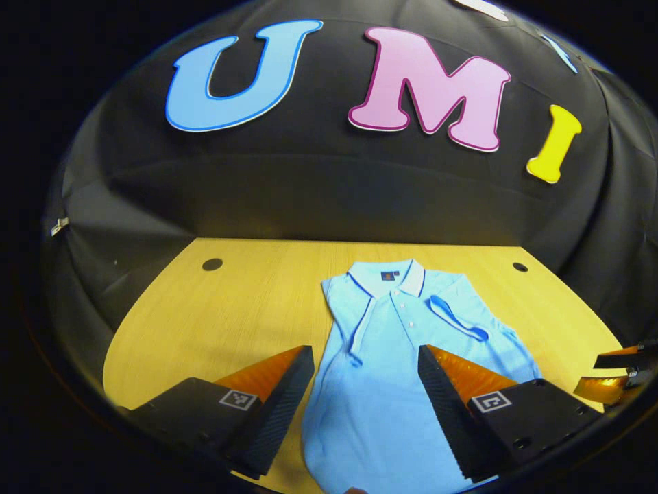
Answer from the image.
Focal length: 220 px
1. Give me the range from the camera to the black cloth wall at (x=341, y=192). Answer in mm.
462 mm
2. Give me the range from the camera to point (x=330, y=405). Answer in mm.
200 mm
3. Give me the range from the camera to point (x=290, y=246). Answer in mm.
556 mm
4. Give me the range from the camera to point (x=464, y=338). Answer in mm.
276 mm
5. Give me the range from the camera to point (x=539, y=202). Answer in mm.
416 mm
6. Give me the range from the camera to point (x=325, y=166). Answer in mm.
416 mm
7. How far does the camera sit from point (x=188, y=208)? Answer in mm.
484 mm
8. Distance of the black cloth wall at (x=341, y=192) relative to point (x=539, y=202)? Answer in mm.
594 mm
